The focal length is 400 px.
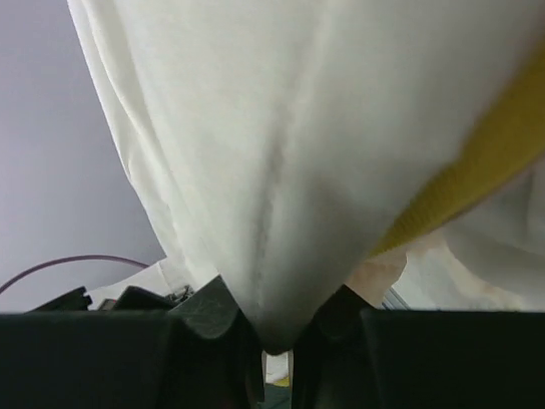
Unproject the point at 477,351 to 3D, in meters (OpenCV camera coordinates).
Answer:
(0.016, 0.012, 0.031)

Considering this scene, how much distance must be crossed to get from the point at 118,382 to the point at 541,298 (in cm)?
23.5

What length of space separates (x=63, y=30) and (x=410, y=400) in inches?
28.54

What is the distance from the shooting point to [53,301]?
581 millimetres

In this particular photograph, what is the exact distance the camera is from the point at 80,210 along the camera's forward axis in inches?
29.28

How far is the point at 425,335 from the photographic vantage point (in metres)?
0.032

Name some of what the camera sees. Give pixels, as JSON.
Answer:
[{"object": "yellow strip", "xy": [522, 120]}, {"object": "pillow", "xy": [282, 151]}]

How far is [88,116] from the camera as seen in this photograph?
684 mm

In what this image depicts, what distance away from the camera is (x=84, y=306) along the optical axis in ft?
1.826

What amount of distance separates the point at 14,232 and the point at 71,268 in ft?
0.392

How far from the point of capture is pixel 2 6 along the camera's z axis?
22.02 inches

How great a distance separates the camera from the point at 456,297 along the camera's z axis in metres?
0.291

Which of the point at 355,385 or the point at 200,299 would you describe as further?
the point at 200,299

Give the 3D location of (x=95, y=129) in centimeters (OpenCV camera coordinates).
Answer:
(-31.5, -13.3, 69.9)

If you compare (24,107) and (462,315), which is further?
(24,107)

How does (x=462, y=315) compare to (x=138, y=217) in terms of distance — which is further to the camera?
(x=138, y=217)

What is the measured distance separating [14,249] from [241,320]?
79.4 centimetres

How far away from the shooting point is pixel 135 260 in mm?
834
